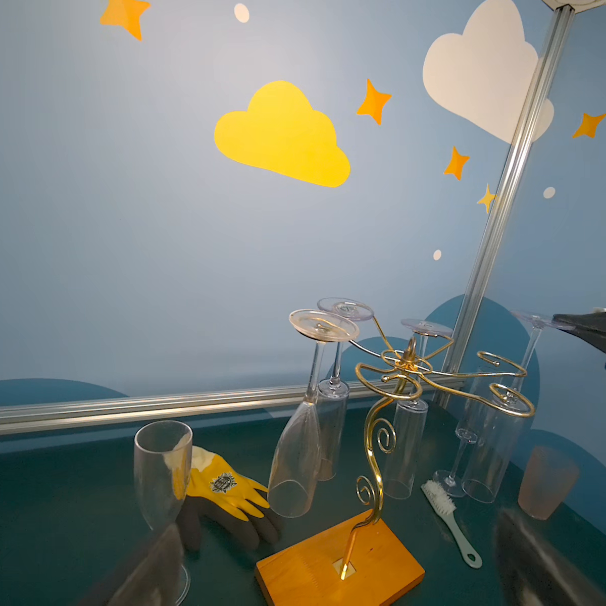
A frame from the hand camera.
When the frosted cup near x=549, y=474 and the yellow glove near x=216, y=483 are compared by camera distance, the farther is the frosted cup.
The Euclidean distance from the yellow glove near x=216, y=483 to the frosted cup near x=549, y=474 measures 0.61 m.
The longest measurement of the frosted cup near x=549, y=474 is around 0.13 m.
